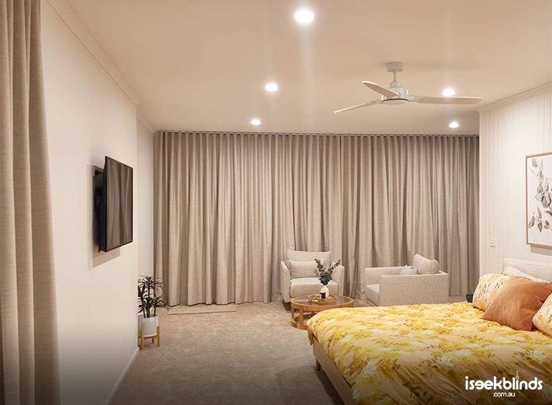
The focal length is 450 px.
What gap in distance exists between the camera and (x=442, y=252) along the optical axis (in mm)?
7473

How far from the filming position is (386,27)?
284 centimetres

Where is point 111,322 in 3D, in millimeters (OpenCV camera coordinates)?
(-1305, 955, 3572)

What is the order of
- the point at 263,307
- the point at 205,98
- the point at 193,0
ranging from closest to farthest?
the point at 193,0, the point at 205,98, the point at 263,307

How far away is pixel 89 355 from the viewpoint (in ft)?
9.77

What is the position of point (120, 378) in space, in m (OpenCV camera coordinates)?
(-1.36, 1.54, 3.94)

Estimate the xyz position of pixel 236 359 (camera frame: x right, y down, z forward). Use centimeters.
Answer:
(-40, 158, 452)

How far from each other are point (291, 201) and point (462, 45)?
4.37 meters

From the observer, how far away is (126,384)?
3924 millimetres

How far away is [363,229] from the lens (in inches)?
289

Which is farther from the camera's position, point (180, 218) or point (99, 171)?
point (180, 218)

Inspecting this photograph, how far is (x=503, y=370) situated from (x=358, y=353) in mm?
913

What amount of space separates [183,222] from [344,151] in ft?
9.34

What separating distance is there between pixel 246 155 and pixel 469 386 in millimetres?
5089

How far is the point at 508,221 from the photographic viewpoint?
189 inches

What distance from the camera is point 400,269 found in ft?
20.9

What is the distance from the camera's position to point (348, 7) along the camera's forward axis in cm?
255

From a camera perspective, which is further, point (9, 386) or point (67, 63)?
point (67, 63)

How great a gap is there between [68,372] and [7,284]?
1240 millimetres

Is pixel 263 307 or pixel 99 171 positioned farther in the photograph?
pixel 263 307

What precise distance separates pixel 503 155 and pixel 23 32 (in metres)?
4.66

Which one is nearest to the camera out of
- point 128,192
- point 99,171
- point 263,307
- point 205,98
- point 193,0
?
point 193,0

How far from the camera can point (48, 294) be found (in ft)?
6.37
